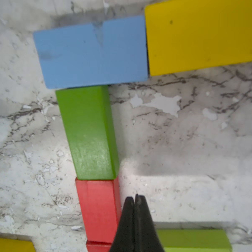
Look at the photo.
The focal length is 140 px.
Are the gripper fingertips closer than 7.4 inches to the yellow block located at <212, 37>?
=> yes
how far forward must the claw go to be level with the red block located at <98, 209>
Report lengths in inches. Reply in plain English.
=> 0.3 inches.
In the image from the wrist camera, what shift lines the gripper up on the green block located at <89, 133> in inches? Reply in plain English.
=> I'd say 1.1 inches left and 1.7 inches up.
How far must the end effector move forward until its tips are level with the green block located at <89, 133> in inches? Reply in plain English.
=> 0.6 inches ahead.
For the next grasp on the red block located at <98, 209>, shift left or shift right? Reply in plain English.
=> Left, no doubt.
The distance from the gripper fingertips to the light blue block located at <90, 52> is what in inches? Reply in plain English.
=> About 3.6 inches.
